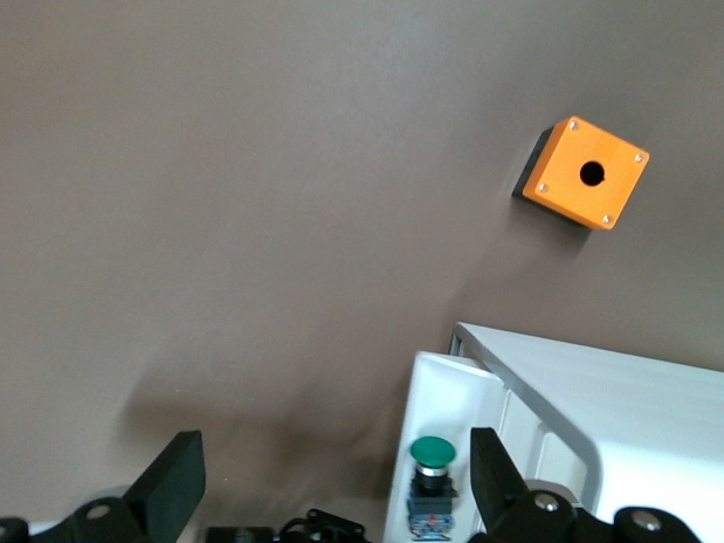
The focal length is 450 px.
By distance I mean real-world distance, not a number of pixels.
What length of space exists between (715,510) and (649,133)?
1.227 ft

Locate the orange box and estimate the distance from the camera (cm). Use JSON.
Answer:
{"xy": [586, 171], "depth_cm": 38.9}

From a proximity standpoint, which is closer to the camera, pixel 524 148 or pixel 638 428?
pixel 638 428

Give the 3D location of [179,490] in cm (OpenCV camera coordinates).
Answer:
(-5.3, 6.4, 13.0)

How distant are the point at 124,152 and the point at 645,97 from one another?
1.673ft

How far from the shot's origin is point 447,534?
1.247 ft

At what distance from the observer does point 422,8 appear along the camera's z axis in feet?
1.390

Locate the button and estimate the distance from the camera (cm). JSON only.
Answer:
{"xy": [433, 462], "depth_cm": 36.7}

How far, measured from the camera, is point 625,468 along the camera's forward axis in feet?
0.592

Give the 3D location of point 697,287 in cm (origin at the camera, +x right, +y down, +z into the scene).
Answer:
(34.4, 1.6, 45.6)

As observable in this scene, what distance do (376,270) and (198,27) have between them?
288 mm

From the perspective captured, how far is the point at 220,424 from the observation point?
47.7 cm

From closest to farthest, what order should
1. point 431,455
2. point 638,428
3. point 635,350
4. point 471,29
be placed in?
point 638,428
point 431,455
point 471,29
point 635,350

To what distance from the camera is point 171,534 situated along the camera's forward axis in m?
0.124

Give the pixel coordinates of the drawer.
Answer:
(450, 389)

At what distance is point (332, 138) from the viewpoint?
1.442ft

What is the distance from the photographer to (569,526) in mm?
96

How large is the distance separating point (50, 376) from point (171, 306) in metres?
0.150

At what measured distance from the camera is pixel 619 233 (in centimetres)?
44.9

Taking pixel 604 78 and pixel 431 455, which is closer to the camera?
pixel 431 455
